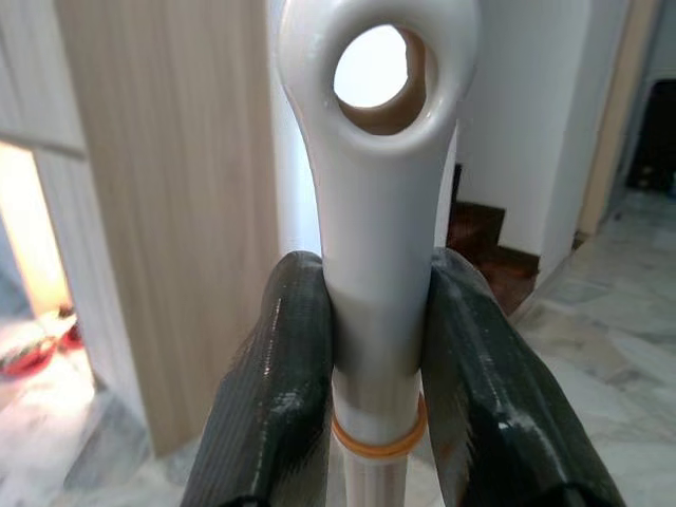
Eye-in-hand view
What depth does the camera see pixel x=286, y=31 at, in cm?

6.1

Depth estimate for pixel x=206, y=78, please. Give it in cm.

92.2

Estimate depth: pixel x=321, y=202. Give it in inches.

2.8

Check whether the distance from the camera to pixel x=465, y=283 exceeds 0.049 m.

yep

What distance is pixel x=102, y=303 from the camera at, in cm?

97.8

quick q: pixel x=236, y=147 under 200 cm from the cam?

yep

